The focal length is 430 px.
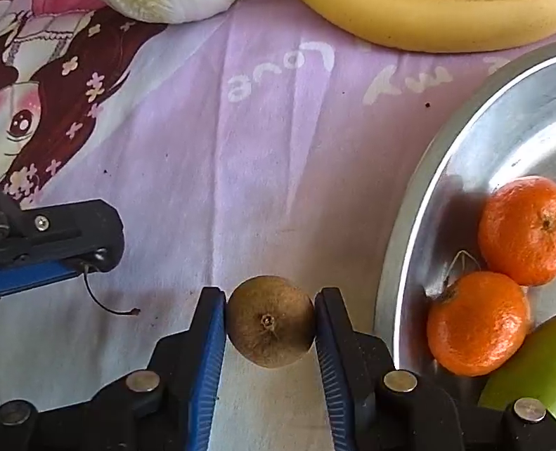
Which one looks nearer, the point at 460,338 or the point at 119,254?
the point at 460,338

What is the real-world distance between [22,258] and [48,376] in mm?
94

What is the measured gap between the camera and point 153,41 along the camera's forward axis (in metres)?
0.23

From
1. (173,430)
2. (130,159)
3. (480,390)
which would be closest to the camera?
(173,430)

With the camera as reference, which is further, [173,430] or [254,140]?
[254,140]

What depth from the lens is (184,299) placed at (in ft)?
0.59

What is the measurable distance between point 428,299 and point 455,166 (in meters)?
0.05

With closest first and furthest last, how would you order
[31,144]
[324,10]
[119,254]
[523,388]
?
1. [523,388]
2. [119,254]
3. [324,10]
4. [31,144]

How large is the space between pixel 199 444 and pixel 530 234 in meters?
0.12

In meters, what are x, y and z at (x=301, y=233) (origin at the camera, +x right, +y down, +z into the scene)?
(0.010, 0.003, 0.178)

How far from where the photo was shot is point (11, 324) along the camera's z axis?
196mm

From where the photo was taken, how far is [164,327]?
17.9cm

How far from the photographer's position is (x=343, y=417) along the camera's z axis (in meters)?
0.08

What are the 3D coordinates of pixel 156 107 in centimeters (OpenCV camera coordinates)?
(-6.4, -6.1, 21.3)

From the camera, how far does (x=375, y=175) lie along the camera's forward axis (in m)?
0.18

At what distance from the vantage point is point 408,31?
179 mm

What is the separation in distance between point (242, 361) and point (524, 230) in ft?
0.38

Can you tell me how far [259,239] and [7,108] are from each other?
0.668 feet

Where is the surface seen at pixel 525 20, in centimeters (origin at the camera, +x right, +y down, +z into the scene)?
(12.1, -9.6, 16.7)

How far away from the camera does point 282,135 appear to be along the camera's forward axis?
0.628 feet

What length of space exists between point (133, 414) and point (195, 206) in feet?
0.41

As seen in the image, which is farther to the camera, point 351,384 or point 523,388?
point 523,388

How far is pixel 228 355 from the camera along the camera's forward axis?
0.560ft
